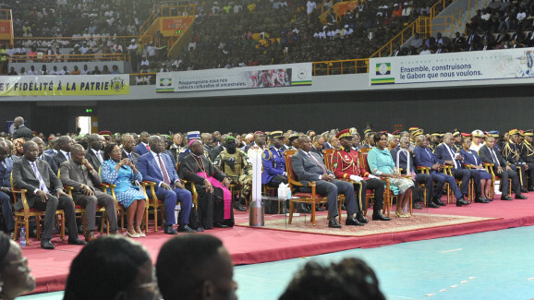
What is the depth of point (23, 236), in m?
8.379
